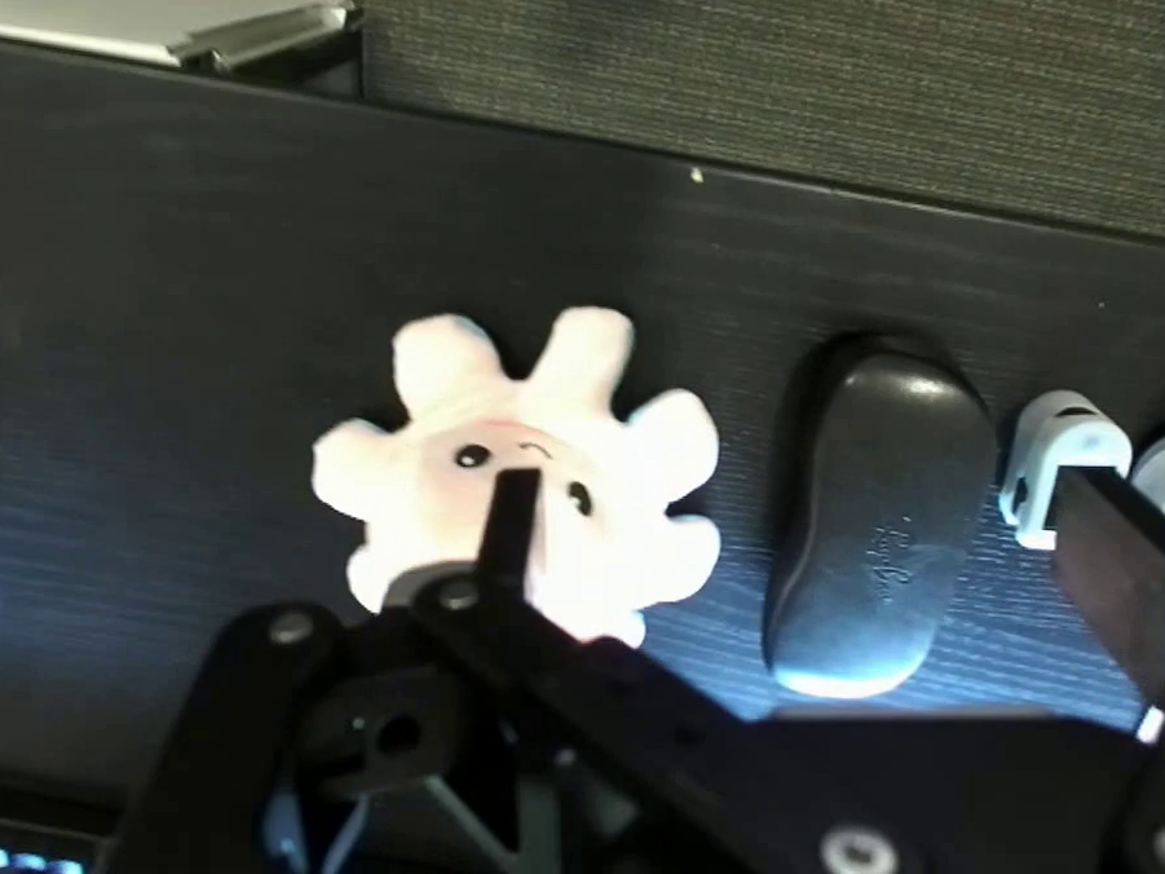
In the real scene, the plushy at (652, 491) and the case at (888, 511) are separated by 99 mm, point to point.
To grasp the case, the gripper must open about 75 mm.
